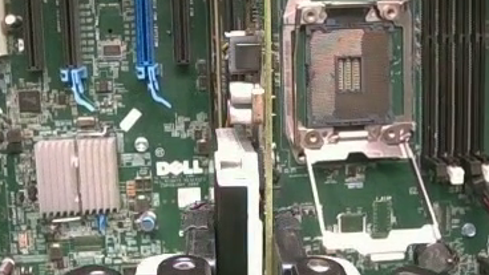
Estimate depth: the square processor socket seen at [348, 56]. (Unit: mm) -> It's about 302mm away.
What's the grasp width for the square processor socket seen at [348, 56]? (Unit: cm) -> I'd say 5.0cm.
